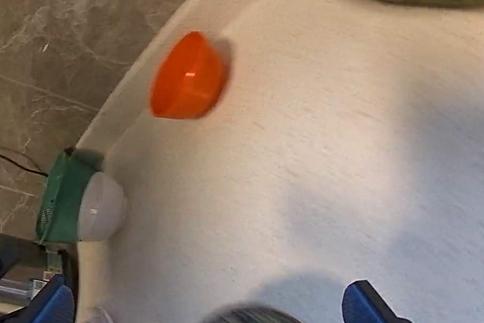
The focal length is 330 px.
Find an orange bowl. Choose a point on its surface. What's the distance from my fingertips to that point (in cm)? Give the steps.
Where the fingertips would meet: at (209, 280), depth ≈ 12.9 cm
Orange bowl: at (189, 82), depth ≈ 31.8 cm
Ahead = object depth − fingertip depth = 31.8 − 12.9 = 18.9 cm
Right of the fingertips ≈ -1.9 cm
Down from the fingertips ≈ -14.4 cm
Total distance = √(ahead² + right² + down²) = √(18.9² + (-1.9)² + (-14.4)²) = 23.8 cm
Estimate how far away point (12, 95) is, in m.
0.489
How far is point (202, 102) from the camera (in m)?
0.335
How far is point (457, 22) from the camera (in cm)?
15.2
